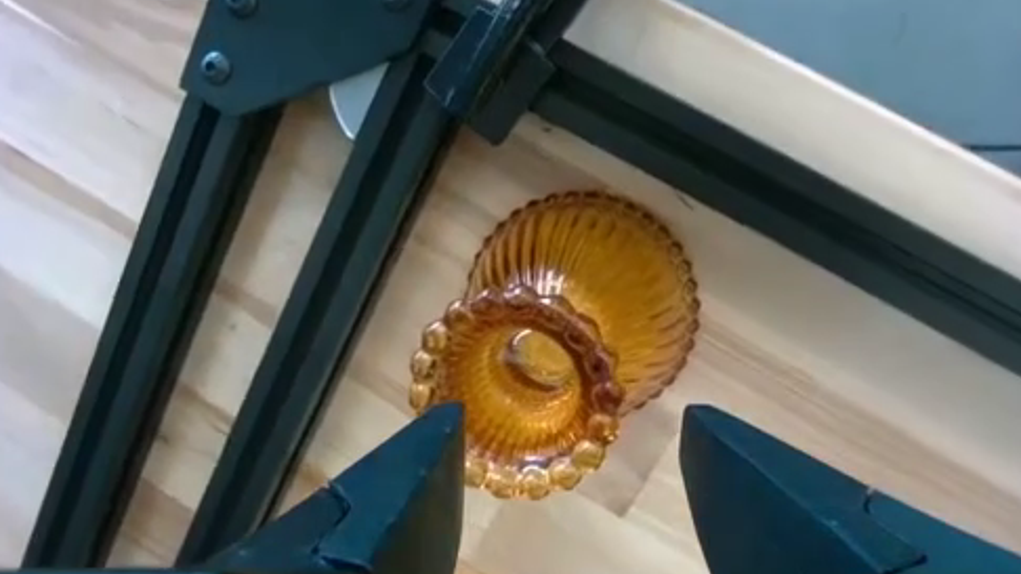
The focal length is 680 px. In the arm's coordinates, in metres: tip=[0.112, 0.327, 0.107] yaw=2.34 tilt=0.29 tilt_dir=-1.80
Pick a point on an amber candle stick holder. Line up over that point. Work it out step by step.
Amber candle stick holder: at (559, 339)
Spot straight below the gripper: (582, 414)
Gap right in the picture ≈ -0.004 m
Gap up in the picture ≈ 0.013 m
Picture right, in the arm's axes = (cos(yaw), sin(yaw)) = (cos(2.34), sin(2.34)) = (-0.696, 0.718)
Picture up, in the arm's axes = (-sin(yaw), cos(yaw)) = (-0.718, -0.696)
Move = gap right × picture right + gap up × picture up = -0.004 × (-0.696, 0.718) + 0.013 × (-0.718, -0.696) = (-0.007, -0.012) m
Target = tip + move = (0.112, 0.327) + (-0.007, -0.012) = (0.105, 0.315) m
Length of the move = √((-0.007)² + (-0.012)²) = 0.014 m
Lined up already (within 0.02 m)? 0.014 < 0.02, so yes
